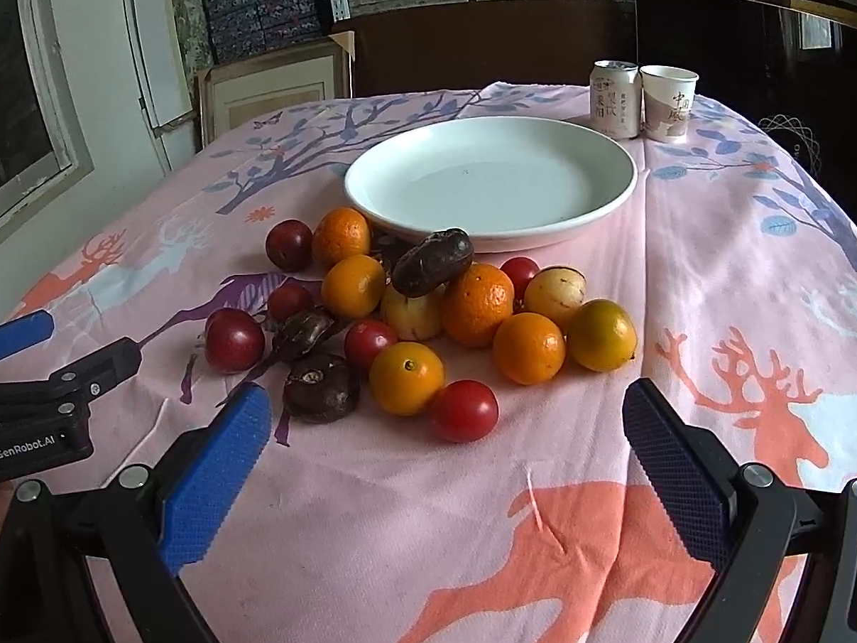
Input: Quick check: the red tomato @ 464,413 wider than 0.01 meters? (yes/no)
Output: yes
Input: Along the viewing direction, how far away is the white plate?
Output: 0.405 meters
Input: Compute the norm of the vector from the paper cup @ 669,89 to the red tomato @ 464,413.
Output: 0.433 meters
